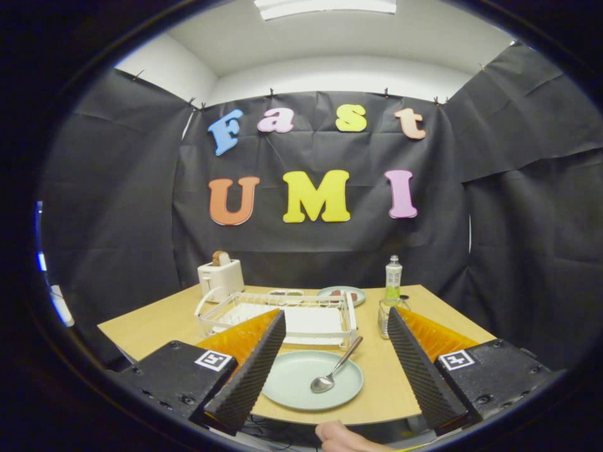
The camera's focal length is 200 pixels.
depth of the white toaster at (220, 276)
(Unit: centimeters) Roughly 68.2 cm
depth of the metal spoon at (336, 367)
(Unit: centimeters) Roughly 28.2 cm
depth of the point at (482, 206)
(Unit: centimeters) Roughly 72.3 cm
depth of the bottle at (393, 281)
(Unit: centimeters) Roughly 62.2 cm
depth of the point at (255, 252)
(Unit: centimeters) Roughly 102.7 cm
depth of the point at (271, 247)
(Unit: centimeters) Roughly 102.1 cm
